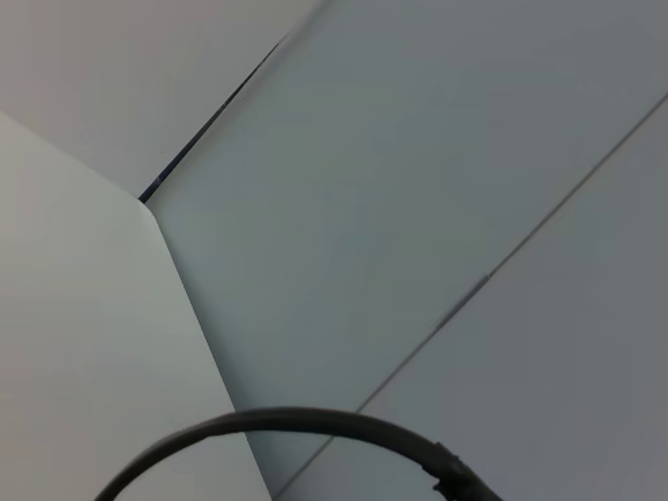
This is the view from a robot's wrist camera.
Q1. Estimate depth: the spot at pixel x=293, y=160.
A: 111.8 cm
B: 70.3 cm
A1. B

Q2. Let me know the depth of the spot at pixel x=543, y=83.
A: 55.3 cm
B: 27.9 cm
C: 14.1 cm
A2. A

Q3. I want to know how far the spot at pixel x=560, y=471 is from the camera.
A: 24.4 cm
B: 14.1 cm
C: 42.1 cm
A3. C

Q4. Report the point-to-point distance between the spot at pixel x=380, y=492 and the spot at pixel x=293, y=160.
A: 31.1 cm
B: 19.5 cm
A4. A

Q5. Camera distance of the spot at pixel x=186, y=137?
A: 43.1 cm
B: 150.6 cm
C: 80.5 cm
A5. C

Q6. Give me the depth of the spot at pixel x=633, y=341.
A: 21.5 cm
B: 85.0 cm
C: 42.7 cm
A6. C

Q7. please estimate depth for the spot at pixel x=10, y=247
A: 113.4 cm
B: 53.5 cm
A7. B

